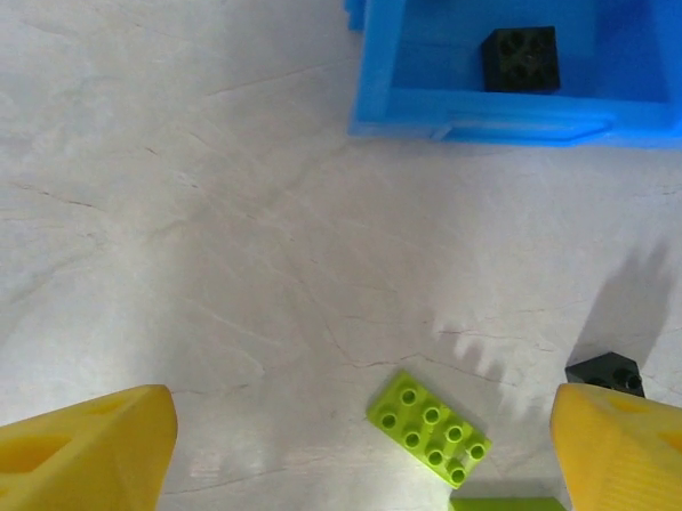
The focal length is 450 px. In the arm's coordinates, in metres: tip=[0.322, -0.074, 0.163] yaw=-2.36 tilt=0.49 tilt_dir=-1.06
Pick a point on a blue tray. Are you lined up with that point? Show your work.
Blue tray: pixel (643, 30)
Where the gripper would land: (322, 311)
Offset right in the picture ≈ 0.150 m
Offset up in the picture ≈ 0.136 m
Picture right, in the arm's axes = (cos(yaw), sin(yaw)) = (cos(-2.36), sin(-2.36)) = (-0.710, -0.704)
Picture up, in the arm's axes = (-sin(yaw), cos(yaw)) = (0.704, -0.710)
Move = offset right × picture right + offset up × picture up = 0.150 × (-0.710, -0.704) + 0.136 × (0.704, -0.710) = (-0.011, -0.202) m
Goal = tip + move = (0.322, -0.074) + (-0.011, -0.202) = (0.311, -0.276) m
Distance to move = √((-0.011)² + (-0.202)²) = 0.202 m
Lined up (within 0.02 m)? 0.202 ≥ 0.02, so no
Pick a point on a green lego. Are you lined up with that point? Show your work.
Green lego: pixel (407, 412)
Where the gripper would land: (322, 311)
Offset right in the picture ≈ 0.043 m
Offset up in the picture ≈ -0.053 m
Picture right, in the arm's axes = (cos(yaw), sin(yaw)) = (cos(-2.36), sin(-2.36)) = (-0.710, -0.704)
Picture up, in the arm's axes = (-sin(yaw), cos(yaw)) = (0.704, -0.710)
Move = offset right × picture right + offset up × picture up = 0.043 × (-0.710, -0.704) + (-0.053) × (0.704, -0.710) = (-0.068, 0.007) m
Goal = tip + move = (0.322, -0.074) + (-0.068, 0.007) = (0.254, -0.067) m
Distance to move = √((-0.068)² + 0.007²) = 0.068 m
Lined up (within 0.02 m)? 0.068 ≥ 0.02, so no
